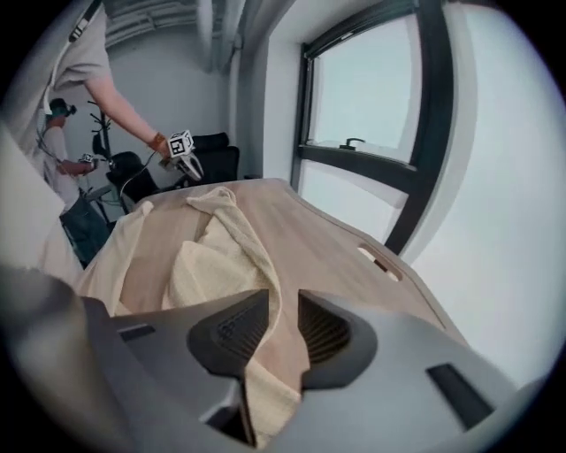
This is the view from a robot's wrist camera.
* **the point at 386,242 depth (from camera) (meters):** 0.48
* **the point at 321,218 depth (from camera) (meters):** 0.39
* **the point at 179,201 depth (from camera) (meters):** 0.48
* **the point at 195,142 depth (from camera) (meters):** 0.96
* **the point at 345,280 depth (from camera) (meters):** 0.21
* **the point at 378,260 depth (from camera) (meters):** 0.25
